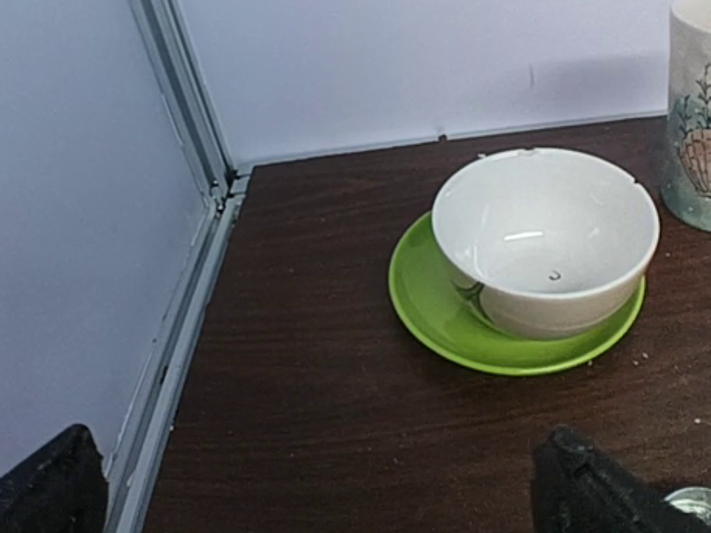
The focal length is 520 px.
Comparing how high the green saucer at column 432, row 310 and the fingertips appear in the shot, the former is higher.
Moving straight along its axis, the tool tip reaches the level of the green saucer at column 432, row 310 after 17 cm.
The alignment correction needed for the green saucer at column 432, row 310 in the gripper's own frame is 6 cm right and 9 cm down.
